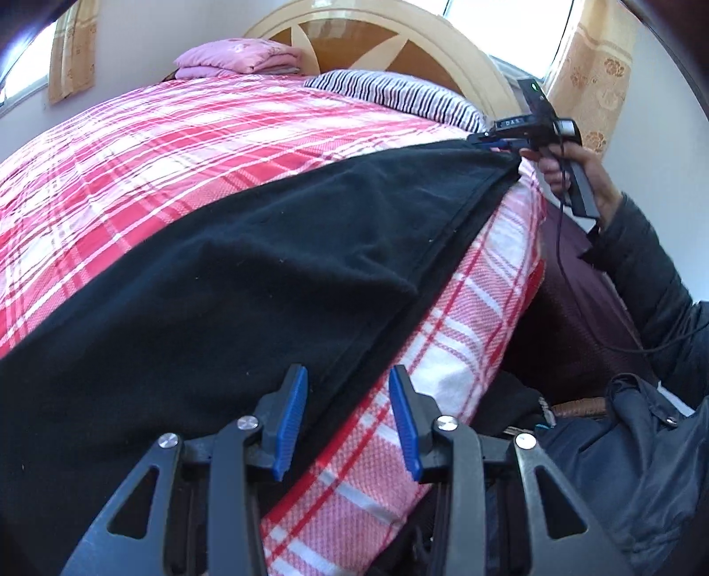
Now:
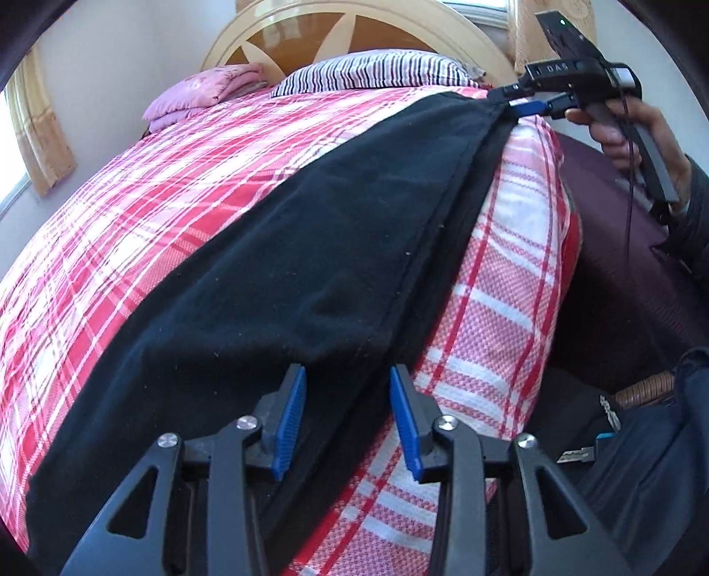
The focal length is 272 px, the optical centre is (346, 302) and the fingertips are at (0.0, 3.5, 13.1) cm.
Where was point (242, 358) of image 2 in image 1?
[302, 268]
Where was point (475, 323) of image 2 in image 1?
[466, 299]
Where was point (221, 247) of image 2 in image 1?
[280, 190]
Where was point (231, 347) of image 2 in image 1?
[295, 259]
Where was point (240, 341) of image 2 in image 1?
[303, 257]
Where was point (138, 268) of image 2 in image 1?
[180, 187]
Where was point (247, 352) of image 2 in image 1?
[308, 266]
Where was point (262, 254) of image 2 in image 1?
[324, 204]
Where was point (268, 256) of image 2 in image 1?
[328, 207]
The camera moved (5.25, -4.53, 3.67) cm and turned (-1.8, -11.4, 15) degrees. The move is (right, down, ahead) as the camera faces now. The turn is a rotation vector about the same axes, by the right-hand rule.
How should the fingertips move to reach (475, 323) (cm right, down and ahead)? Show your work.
Match in image 1: (466, 299)
Lens distortion: small
Corrected for the turn = (466, 299) rotated by (1.8, 11.4, -15) degrees = (531, 247)
Shift in y = 247 − 323 = -76 px
Pixels from centre = 247 − 302 = -55 px
Depth = (focal length × move down − pixels from centre × move ahead) ÷ shift = (272 × (-4.53) − (-55) × 3.67) ÷ (-76) = (-1232.16 − (-201.85)) ÷ (-76) = -1030.31 ÷ (-76) = 13.6 cm
Right of the camera ≈ 7.0 cm
Down from the camera ≈ 1.1 cm
Offset = (right, down, depth) − fingertips = (7.0, 1.1, 13.6) − (0.0, 3.5, 13.1) = (7.0, -2.4, 0.5) cm
Between the fingers? no
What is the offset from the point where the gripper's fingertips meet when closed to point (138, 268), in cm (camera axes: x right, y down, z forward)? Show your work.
Match in image 1: (180, 187)
Lens distortion: too large to triangulate
Depth ≈ 19.6 cm
Right of the camera ≈ -19.2 cm
Down from the camera ≈ -3.1 cm
Offset = (right, down, depth) − fingertips = (-19.2, -3.1, 19.6) − (0.0, 3.5, 13.1) = (-19.2, -6.6, 6.5) cm
Between the fingers? no
